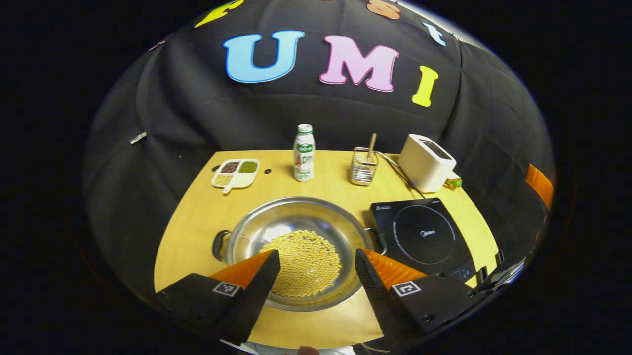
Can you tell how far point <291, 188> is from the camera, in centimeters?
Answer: roughly 49.4 centimeters
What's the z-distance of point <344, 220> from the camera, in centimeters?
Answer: roughly 33.6 centimeters
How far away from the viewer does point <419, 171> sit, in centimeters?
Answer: roughly 48.2 centimeters
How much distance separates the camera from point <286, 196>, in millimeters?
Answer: roughly 464 millimeters
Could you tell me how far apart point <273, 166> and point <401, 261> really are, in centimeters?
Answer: roughly 53.8 centimeters
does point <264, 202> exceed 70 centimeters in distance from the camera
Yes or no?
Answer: no
